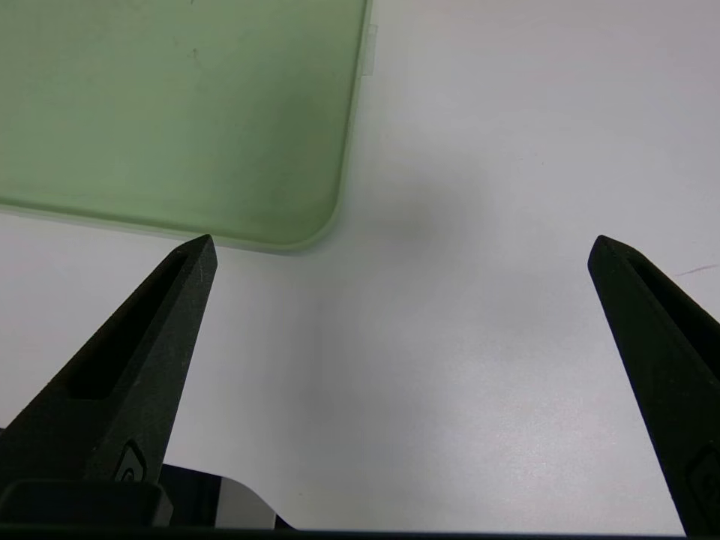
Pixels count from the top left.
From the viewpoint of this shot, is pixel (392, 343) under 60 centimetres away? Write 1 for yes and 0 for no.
1
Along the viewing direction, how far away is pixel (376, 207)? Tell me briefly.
The depth is 28.8 centimetres.
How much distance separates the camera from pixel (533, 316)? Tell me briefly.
27.4 centimetres or so.
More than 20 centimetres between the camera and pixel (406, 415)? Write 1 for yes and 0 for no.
1
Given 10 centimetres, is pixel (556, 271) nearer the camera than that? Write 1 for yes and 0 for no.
0
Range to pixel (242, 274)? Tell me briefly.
Its depth is about 29.8 centimetres.
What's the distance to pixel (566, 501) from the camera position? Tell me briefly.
About 26.7 centimetres.
